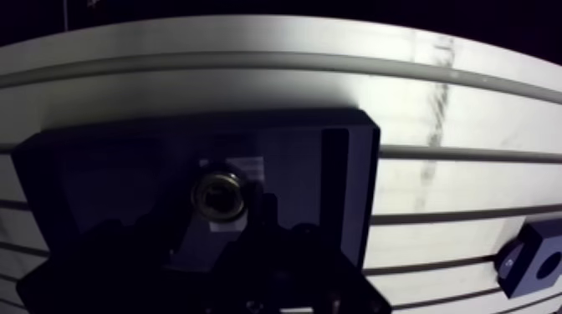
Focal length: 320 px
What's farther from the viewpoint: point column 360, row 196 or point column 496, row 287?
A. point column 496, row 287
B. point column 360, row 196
A
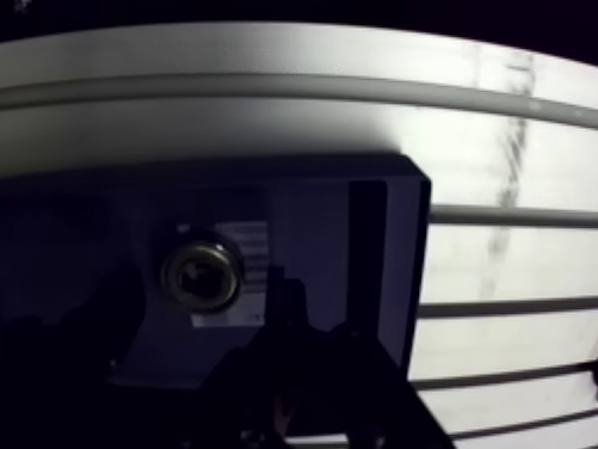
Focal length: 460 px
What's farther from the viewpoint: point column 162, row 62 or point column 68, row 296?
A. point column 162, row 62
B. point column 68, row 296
B
